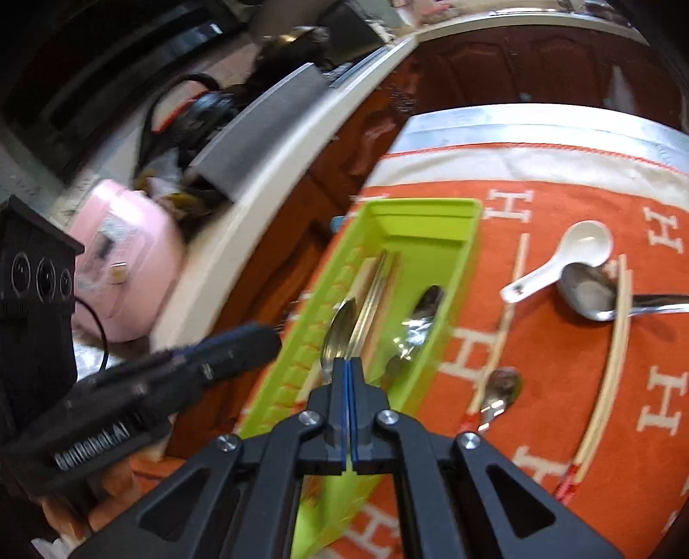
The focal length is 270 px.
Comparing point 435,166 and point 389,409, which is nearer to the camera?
point 389,409

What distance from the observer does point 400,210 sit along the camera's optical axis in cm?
23.2

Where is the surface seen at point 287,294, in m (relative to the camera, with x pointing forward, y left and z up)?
(0.394, 0.087, 0.003)

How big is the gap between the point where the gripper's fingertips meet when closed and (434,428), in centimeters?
8.6

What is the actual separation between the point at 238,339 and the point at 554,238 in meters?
0.24

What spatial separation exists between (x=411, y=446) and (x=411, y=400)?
0.292 feet

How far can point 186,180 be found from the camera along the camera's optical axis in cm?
31.7

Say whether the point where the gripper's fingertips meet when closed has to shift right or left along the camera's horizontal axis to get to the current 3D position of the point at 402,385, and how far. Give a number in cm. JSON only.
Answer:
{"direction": "right", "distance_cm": 4.1}

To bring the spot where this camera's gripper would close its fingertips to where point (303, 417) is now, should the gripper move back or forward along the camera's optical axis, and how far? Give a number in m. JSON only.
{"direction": "back", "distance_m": 0.050}

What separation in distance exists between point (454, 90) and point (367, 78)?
580 millimetres

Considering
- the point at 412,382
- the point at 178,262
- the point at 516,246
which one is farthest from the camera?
the point at 178,262

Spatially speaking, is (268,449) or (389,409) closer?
(268,449)

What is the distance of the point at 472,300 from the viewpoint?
18.7 cm

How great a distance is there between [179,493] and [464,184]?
318 mm

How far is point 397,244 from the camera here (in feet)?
0.84

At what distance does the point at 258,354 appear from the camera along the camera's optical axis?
11.5cm

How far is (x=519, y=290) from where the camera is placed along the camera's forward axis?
144 millimetres

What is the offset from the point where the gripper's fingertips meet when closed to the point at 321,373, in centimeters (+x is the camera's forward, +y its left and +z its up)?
(9.5, 2.3, -3.1)

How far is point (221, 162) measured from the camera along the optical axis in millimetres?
305

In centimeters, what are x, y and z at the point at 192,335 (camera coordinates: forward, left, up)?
(26.7, 17.7, -4.5)

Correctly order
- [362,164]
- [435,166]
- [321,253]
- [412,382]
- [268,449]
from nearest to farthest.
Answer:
[268,449] < [412,382] < [435,166] < [321,253] < [362,164]

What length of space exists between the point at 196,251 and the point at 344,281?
0.846 ft

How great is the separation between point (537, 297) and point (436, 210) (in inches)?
4.29

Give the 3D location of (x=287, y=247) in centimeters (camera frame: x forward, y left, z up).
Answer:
(38.0, 8.5, 7.4)

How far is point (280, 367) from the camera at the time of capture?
21.0 cm

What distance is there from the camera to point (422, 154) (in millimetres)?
313
